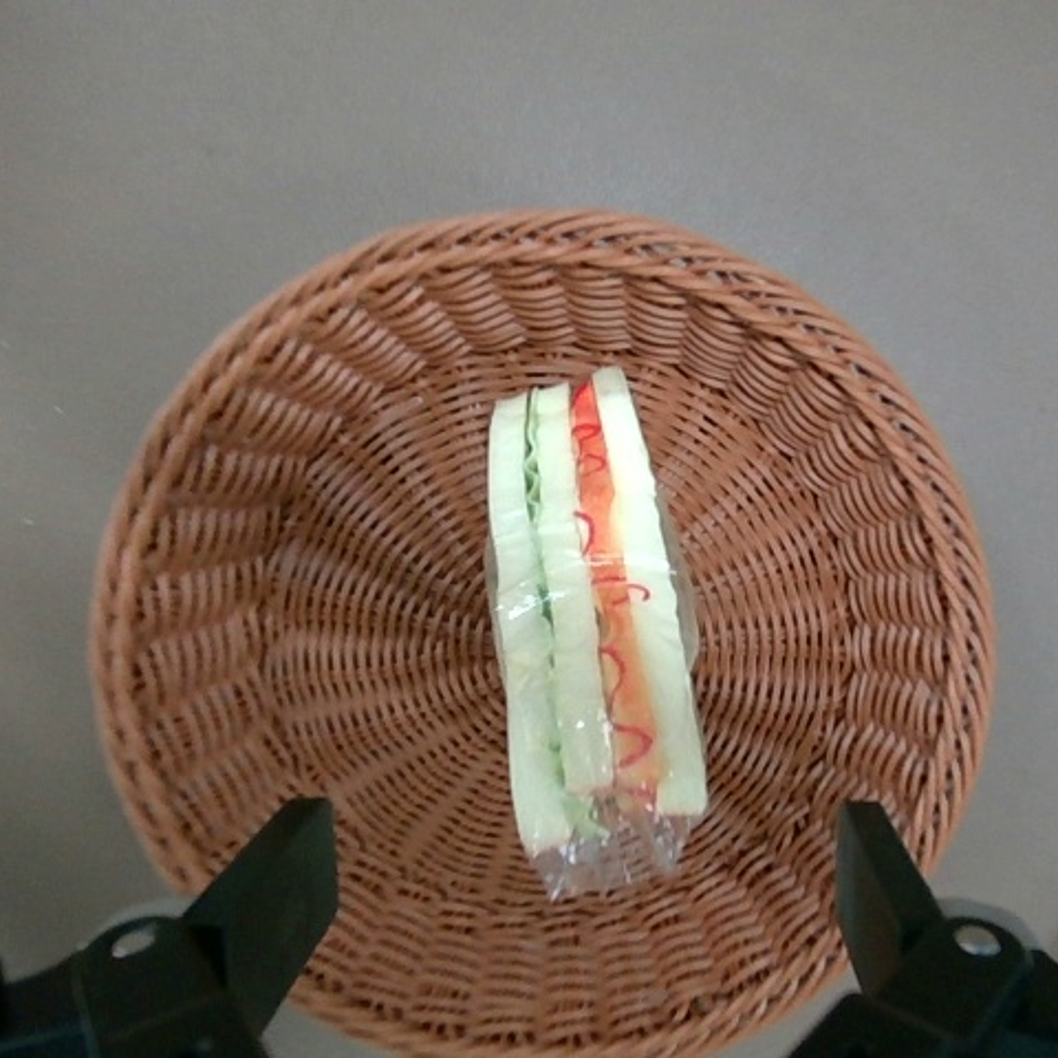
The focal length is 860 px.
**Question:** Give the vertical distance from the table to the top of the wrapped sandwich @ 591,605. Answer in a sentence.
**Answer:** Measured up from the table, the highest point of the wrapped sandwich @ 591,605 is at 0.131 m.

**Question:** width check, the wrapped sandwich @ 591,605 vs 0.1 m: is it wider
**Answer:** nope

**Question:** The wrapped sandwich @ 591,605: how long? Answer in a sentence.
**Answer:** The estimate for the length of the wrapped sandwich @ 591,605 is 0.148 m.

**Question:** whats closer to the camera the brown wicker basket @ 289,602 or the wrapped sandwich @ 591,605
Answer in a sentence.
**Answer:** Out of the brown wicker basket @ 289,602 and the wrapped sandwich @ 591,605, closest to the camera is the wrapped sandwich.

